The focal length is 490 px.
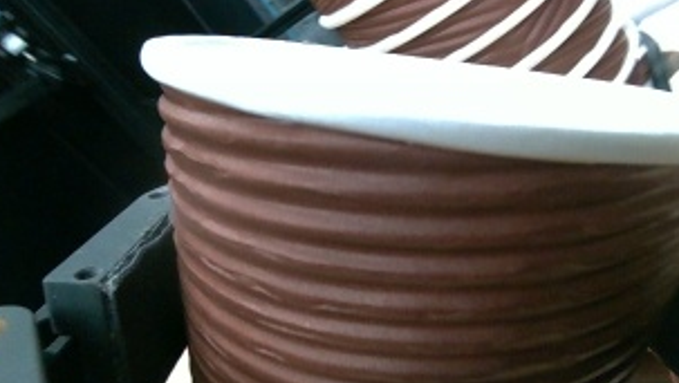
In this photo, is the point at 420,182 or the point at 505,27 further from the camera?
the point at 505,27

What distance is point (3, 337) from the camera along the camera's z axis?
6.4 cm

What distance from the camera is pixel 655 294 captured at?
62 millimetres

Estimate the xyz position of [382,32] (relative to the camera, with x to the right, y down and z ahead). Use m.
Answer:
(0.013, -0.048, 0.145)

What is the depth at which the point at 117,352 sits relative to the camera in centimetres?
7.1

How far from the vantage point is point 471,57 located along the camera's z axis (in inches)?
5.44

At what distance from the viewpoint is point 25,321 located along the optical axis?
6.7 cm

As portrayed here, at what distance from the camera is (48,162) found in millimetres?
1221

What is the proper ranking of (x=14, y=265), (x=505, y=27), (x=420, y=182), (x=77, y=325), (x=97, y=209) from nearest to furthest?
1. (x=420, y=182)
2. (x=77, y=325)
3. (x=505, y=27)
4. (x=14, y=265)
5. (x=97, y=209)

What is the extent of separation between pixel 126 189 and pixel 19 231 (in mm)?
294

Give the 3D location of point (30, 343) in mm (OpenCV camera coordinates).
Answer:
(-38, 19, 63)

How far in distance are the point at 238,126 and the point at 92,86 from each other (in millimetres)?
1420

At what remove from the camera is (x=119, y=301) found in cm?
6.9

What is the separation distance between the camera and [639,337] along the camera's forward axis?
0.07 m

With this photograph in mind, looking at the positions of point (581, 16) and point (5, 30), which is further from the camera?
point (5, 30)

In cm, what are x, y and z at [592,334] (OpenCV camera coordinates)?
(3.1, 1.8, 5.9)

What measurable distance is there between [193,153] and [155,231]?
28 millimetres

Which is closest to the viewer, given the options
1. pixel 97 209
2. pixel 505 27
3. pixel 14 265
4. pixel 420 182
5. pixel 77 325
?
pixel 420 182

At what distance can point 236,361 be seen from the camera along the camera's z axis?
6.5 centimetres

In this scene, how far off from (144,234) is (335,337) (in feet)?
0.13

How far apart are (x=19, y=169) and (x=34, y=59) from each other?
269 mm

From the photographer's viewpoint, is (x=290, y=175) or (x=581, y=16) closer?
(x=290, y=175)

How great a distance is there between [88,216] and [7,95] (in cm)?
33.1
